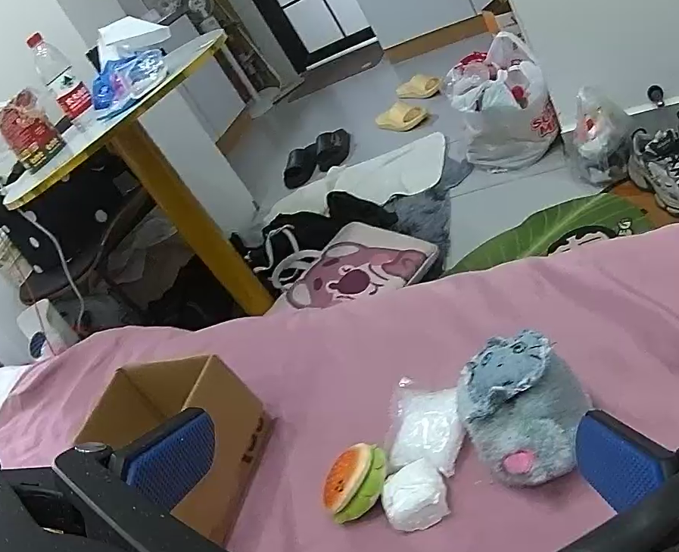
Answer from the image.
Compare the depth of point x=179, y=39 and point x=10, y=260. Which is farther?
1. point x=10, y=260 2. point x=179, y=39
2

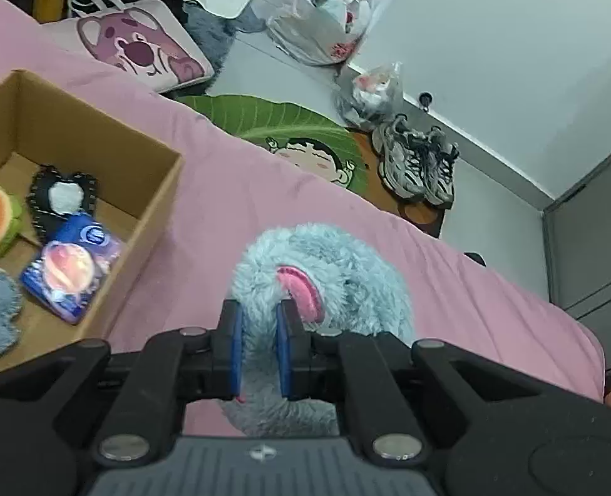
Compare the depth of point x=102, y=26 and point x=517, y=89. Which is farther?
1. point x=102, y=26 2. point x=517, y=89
2

